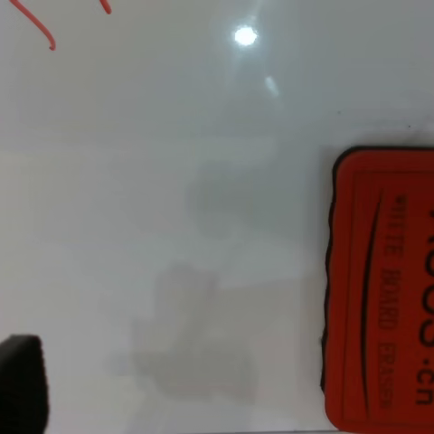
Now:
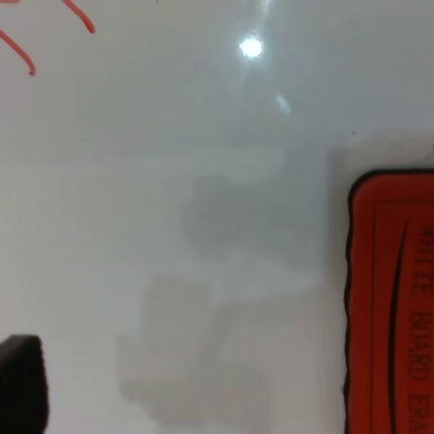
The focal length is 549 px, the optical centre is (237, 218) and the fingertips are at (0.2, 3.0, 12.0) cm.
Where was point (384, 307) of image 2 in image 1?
[359, 267]
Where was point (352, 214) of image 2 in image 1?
[335, 183]
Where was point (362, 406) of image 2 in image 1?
[337, 354]
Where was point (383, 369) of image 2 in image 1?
[357, 320]
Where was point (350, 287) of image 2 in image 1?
[331, 250]
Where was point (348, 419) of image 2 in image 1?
[324, 368]
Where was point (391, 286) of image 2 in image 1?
[366, 248]
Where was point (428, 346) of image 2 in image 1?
[396, 300]
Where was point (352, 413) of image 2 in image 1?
[328, 362]
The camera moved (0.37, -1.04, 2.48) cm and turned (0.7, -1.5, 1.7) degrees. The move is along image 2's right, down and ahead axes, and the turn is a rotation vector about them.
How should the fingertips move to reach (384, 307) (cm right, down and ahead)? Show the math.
In image 1: (359, 267)
Lens distortion: small
Without the rotation = (359, 267) rotated by (-0.7, 1.5, -1.7) degrees = (376, 270)
Parallax in y = 270 − 307 = -37 px
Pixels from centre = 270 − 218 = 52 px
Depth = (focal length × move down − pixels from centre × move ahead) / parallax = (549 × (-1.04) − 52 × 2.48) / (-37) = (-570.96 − 128.96) / (-37) = -699.92 / (-37) = 18.9 cm
Right of the camera = (x − centre x) × depth / focal length = (384 − 237) × 18.9 / 549 = 5.1 cm
Down from the camera = (y − centre y) × depth / focal length = (307 − 218) × 18.9 / 549 = 3.1 cm
From the fingertips = (right, down, depth) − fingertips = (5.1, 3.1, 18.9) − (0.2, 3.0, 12.0) = (4.9, 0.1, 6.9) cm
Between the fingers? no
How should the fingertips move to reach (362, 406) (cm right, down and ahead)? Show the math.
In image 1: (337, 354)
Lens distortion: small
Without the rotation = (337, 354) rotated by (-0.7, 1.5, -1.7) degrees = (356, 359)
Parallax in y = 359 − 406 = -47 px
Pixels from centre = 359 − 218 = 141 px
Depth = (focal length × move down − pixels from centre × move ahead) / parallax = (549 × (-1.04) − 141 × 2.48) / (-47) = (-570.96 − 349.68) / (-47) = -920.64 / (-47) = 19.6 cm
Right of the camera = (x − centre x) × depth / focal length = (362 − 237) × 19.6 / 549 = 4.5 cm
Down from the camera = (y − centre y) × depth / focal length = (406 − 218) × 19.6 / 549 = 6.7 cm
From the fingertips = (right, down, depth) − fingertips = (4.5, 6.7, 19.6) − (0.2, 3.0, 12.0) = (4.3, 3.7, 7.6) cm
Between the fingers? no
